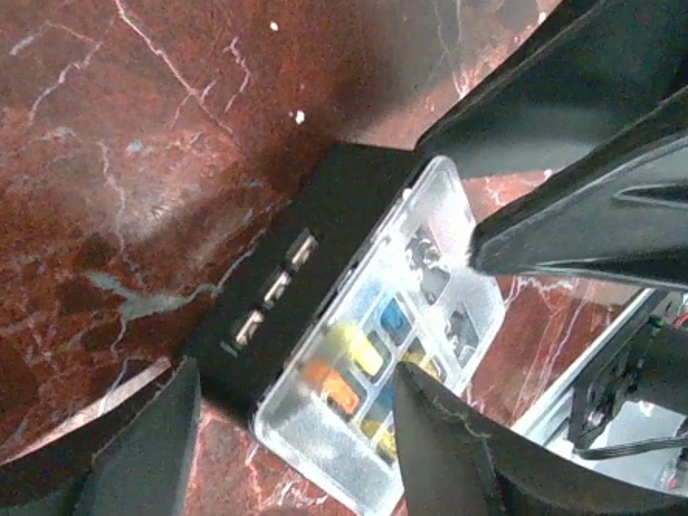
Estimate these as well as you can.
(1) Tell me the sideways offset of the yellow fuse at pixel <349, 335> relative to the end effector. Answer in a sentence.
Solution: The side offset from the fingertips to the yellow fuse at pixel <349, 335> works out to 0.7 inches to the right.
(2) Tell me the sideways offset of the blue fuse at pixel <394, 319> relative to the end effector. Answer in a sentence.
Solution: The side offset from the fingertips to the blue fuse at pixel <394, 319> works out to 1.3 inches to the right.
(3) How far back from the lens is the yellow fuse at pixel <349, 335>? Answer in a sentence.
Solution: Looking through the camera, the yellow fuse at pixel <349, 335> is about 5.9 inches away.
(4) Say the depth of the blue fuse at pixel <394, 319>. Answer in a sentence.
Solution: Relative to the camera, the blue fuse at pixel <394, 319> sits at a depth of 6.3 inches.
